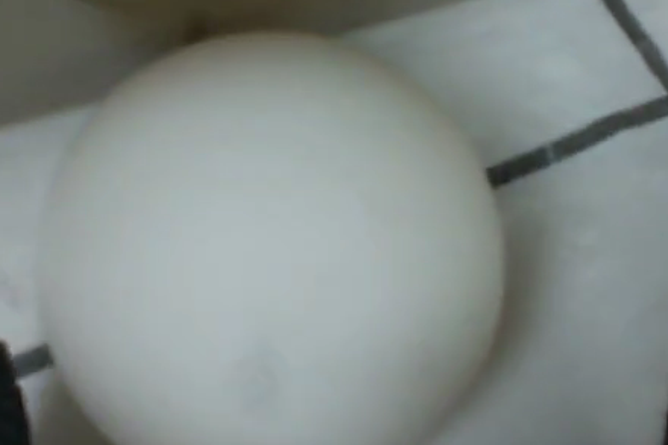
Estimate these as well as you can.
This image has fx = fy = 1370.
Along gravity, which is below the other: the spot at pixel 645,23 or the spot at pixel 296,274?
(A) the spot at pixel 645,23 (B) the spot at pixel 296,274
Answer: (A) the spot at pixel 645,23
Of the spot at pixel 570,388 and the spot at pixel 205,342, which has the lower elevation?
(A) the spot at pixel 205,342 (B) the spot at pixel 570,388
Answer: (B) the spot at pixel 570,388
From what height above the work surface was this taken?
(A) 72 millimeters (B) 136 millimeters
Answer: (B) 136 millimeters
